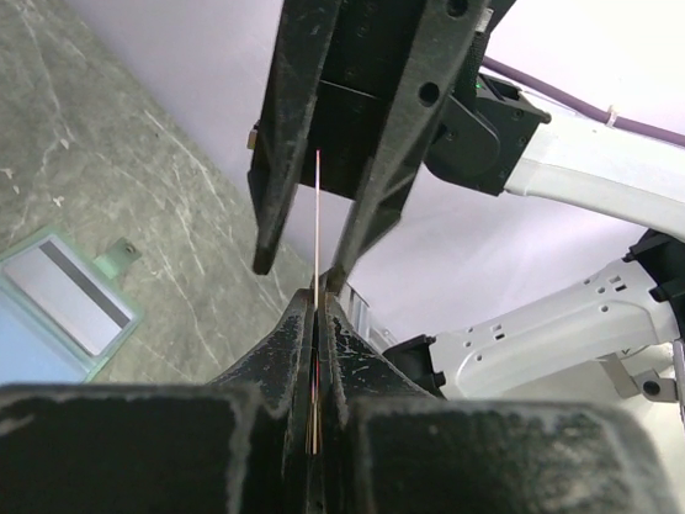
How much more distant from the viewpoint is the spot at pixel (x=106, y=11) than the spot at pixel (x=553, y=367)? approximately 0.176 m
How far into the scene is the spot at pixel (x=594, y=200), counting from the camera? approximately 0.323 m
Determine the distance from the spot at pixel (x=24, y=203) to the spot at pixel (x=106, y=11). approximately 0.365 m
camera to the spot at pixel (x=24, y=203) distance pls approximately 0.361 m
